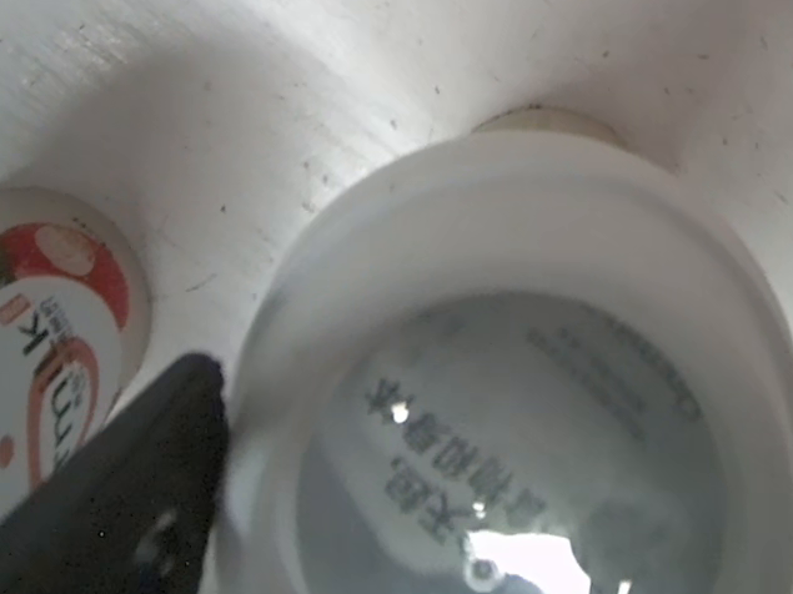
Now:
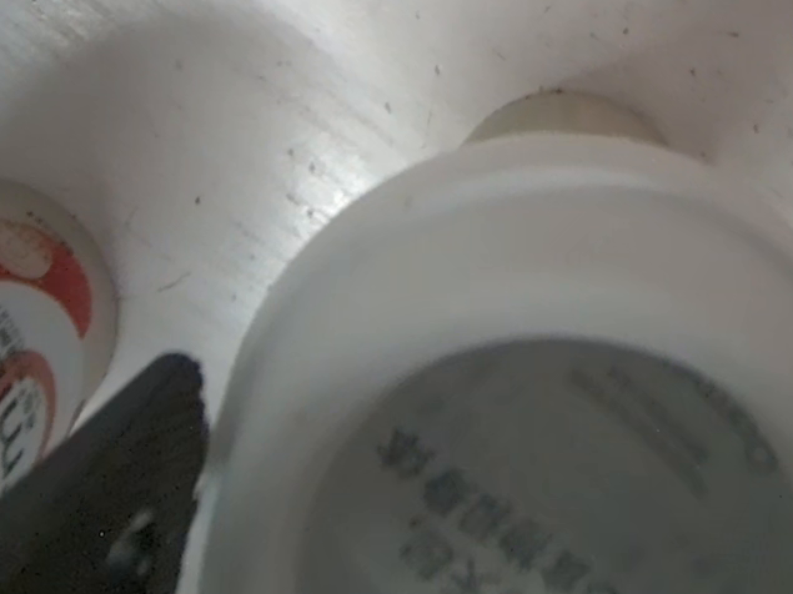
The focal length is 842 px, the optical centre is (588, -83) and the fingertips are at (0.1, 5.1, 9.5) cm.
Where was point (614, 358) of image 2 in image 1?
[563, 316]
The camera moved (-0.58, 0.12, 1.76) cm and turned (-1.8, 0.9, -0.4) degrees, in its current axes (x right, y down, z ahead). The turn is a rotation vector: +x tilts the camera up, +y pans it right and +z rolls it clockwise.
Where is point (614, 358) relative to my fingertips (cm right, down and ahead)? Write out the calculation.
Match in image 1: (563, 316)
Lens distortion: small
Without the rotation = (563, 316) rotated by (1.8, -0.9, 0.4) degrees = (548, 284)
Disparity in y = 284 - 358 = -74 px
Pixels from centre = 284 - (-83) = 367 px
Depth = (focal length × move down - pixels from centre × move ahead) / disparity = (842 × 0.12 - 367 × 1.76) / (-74) = (101.04 - 645.92) / (-74) = -544.88 / (-74) = 7.4 cm
Right of the camera ≈ 0.2 cm
Down from the camera ≈ 3.6 cm
Offset = (right, down, depth) - fingertips = (0.2, 3.6, 7.4) - (0.1, 5.1, 9.5) = (0.1, -1.5, -2.1) cm
Between the fingers? no
